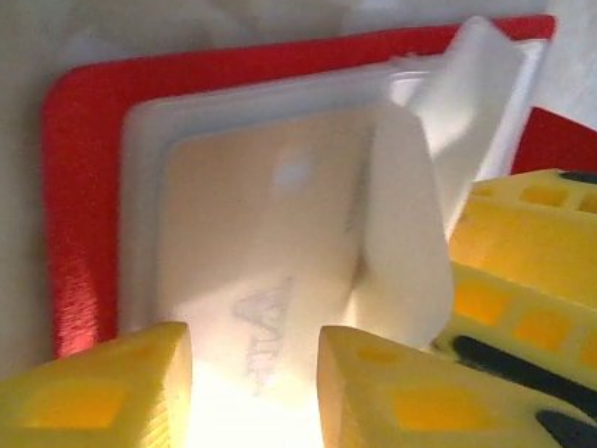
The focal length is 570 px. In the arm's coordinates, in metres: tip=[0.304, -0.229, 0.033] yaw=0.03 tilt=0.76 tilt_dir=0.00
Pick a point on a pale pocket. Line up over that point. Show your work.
Pale pocket: at (260, 200)
Going straight down, the gripper lands at: (209, 315)
Offset right in the image ≈ 0.012 m
Offset up in the image ≈ 0.020 m
Image right, in the arm's axes = (cos(yaw), sin(yaw)) = (cos(0.03), sin(0.03)) = (1.000, 0.030)
Image up, in the arm's axes = (-sin(yaw), cos(yaw)) = (-0.030, 1.000)
Move = offset right × image right + offset up × image up = 0.012 × (1.000, 0.030) + 0.020 × (-0.030, 1.000) = (0.011, 0.020) m
Target = tip + move = (0.304, -0.229) + (0.011, 0.020) = (0.315, -0.209) m
Length of the move = √(0.011² + 0.020²) = 0.023 m
Lined up already (within 0.02 m)? 0.023 ≥ 0.02, so no
